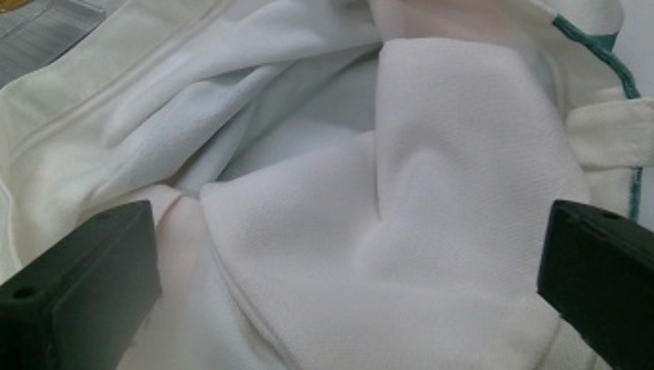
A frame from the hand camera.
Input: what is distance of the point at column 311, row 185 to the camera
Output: 15.5 centimetres
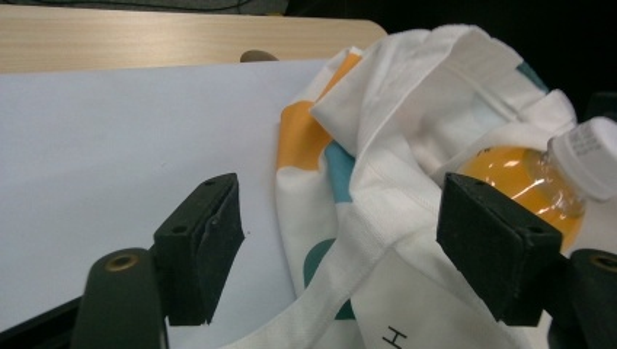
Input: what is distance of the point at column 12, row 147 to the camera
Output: 19.0 centimetres
